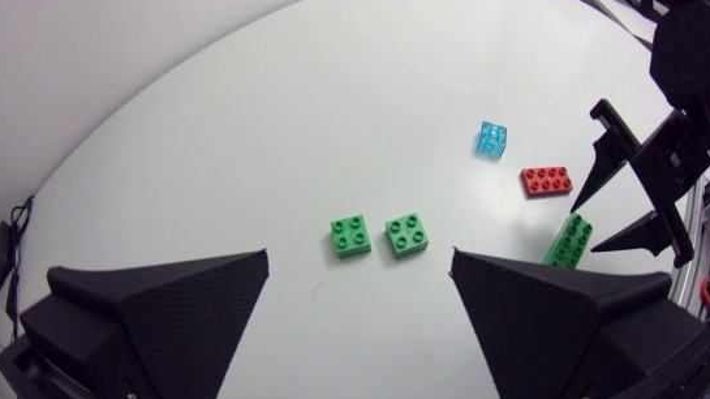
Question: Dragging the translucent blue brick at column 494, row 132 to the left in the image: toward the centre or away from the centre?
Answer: toward the centre

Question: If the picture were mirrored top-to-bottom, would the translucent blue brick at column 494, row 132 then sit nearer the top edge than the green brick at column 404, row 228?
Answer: no

